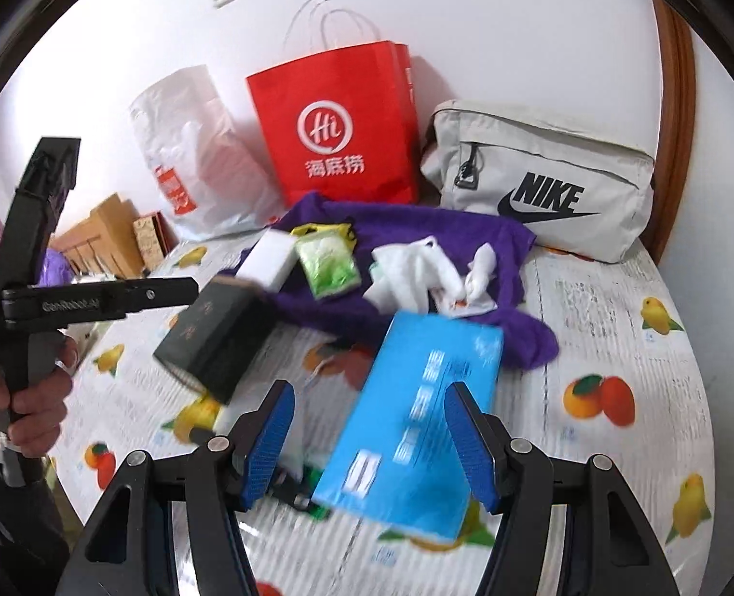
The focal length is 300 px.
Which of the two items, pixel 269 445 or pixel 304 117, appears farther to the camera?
pixel 304 117

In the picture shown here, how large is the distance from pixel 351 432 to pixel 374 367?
0.050 meters

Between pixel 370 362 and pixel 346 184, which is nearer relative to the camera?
pixel 370 362

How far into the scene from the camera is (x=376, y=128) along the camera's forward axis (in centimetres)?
36.6

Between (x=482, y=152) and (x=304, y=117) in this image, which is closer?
(x=482, y=152)

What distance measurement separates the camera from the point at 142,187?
0.687 metres

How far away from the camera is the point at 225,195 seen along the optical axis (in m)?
0.436

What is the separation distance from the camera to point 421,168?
0.411 m

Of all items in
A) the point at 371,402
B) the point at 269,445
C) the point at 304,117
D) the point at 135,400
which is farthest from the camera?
the point at 304,117

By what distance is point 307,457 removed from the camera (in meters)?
0.213

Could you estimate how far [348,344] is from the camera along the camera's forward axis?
0.956 ft

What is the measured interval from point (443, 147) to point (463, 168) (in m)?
0.044

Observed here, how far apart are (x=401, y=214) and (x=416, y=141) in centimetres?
13.8

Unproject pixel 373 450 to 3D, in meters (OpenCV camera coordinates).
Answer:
(0.004, 0.088, 0.157)

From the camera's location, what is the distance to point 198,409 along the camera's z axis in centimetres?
25.7

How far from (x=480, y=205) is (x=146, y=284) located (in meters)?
0.379

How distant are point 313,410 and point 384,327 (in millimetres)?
97

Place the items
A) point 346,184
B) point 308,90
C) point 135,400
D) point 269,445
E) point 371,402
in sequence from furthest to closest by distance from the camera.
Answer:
point 346,184, point 308,90, point 135,400, point 371,402, point 269,445

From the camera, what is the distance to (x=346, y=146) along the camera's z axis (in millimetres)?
397

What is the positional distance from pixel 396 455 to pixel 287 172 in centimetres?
45.5

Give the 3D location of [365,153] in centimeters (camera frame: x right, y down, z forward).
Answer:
(-0.2, -21.1, 39.7)

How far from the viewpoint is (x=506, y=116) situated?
0.975 feet

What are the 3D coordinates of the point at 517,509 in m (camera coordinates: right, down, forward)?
(0.034, 0.048, 0.048)
